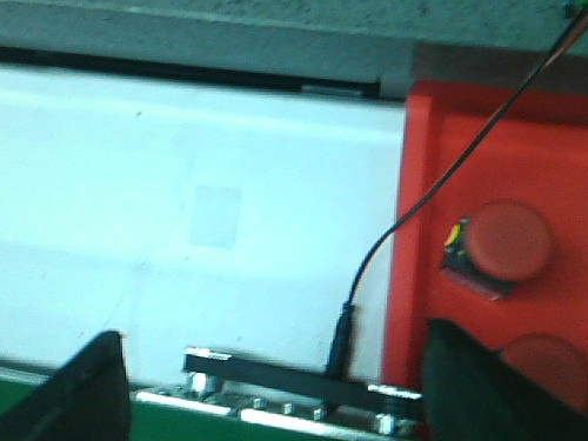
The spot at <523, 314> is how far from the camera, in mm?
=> I'd estimate 322 millimetres.
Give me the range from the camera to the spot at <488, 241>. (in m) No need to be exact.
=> That's 0.26 metres.
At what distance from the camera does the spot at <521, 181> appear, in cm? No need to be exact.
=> The depth is 34 centimetres.
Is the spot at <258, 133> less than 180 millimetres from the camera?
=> nope
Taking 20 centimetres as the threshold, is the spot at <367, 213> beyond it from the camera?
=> yep
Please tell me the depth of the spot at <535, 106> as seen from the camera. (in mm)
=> Around 327 millimetres.
